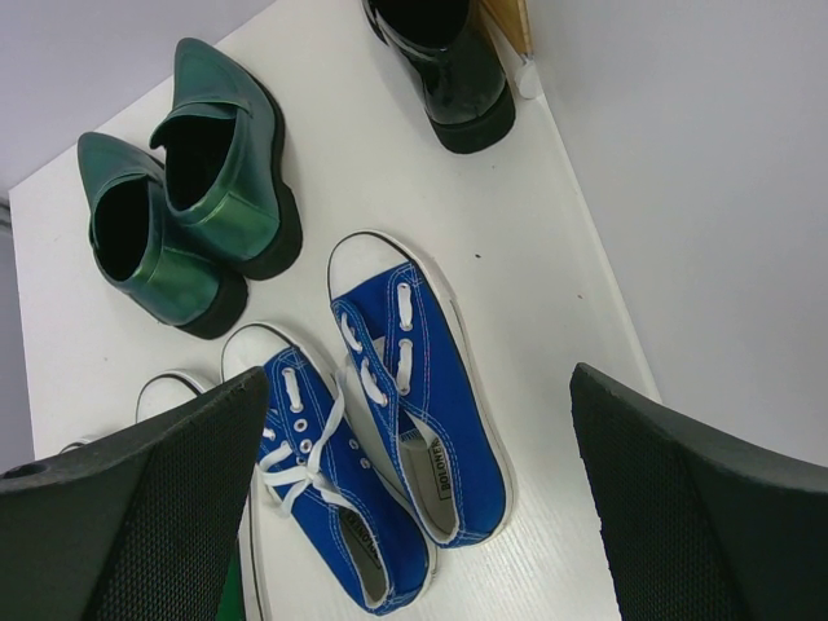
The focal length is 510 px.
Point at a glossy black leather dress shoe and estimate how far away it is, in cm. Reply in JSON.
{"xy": [437, 38], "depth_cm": 37.4}
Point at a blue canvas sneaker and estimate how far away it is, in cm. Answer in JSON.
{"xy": [392, 300], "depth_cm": 37.6}
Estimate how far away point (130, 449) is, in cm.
8.6
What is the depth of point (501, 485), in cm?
33.4
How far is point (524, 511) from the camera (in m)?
0.351
